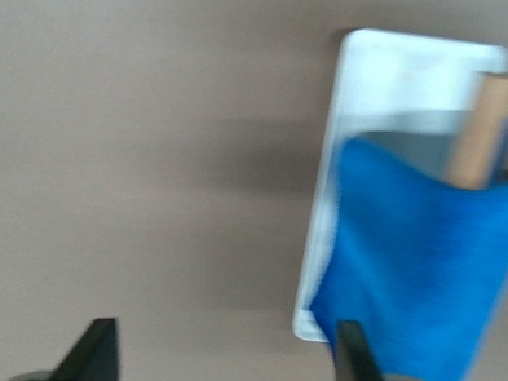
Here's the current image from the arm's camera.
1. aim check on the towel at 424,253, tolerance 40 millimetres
No.
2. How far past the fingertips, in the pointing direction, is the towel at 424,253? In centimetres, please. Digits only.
8.1
